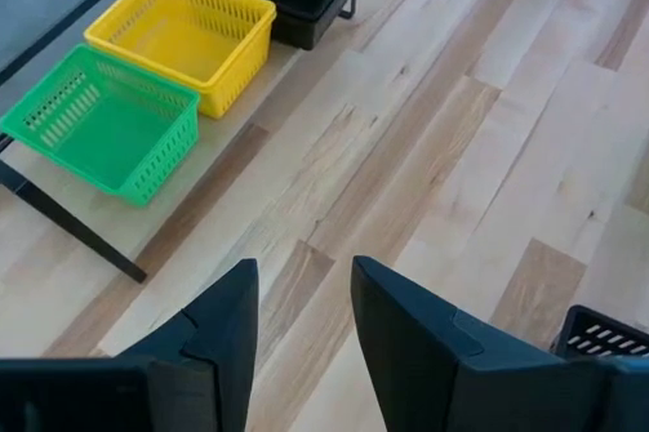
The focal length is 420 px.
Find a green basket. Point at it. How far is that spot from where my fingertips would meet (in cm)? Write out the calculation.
Where the fingertips would meet: at (303, 276), depth ≈ 11.0 cm
Green basket: at (103, 116), depth ≈ 43.9 cm
Ahead = object depth - fingertip depth = 43.9 - 11.0 = 32.9 cm
Right of the fingertips ≈ -18.0 cm
Down from the fingertips ≈ -11.1 cm
Distance = √(ahead² + right² + down²) = √(32.9² + (-18.0)² + (-11.1)²) = 39.1 cm
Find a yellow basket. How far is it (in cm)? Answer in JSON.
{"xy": [185, 26], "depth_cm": 46.3}
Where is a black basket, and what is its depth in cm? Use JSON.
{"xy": [594, 335], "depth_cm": 29.3}
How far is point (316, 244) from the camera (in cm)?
39.1
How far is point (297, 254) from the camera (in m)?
0.389
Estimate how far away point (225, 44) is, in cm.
44.6
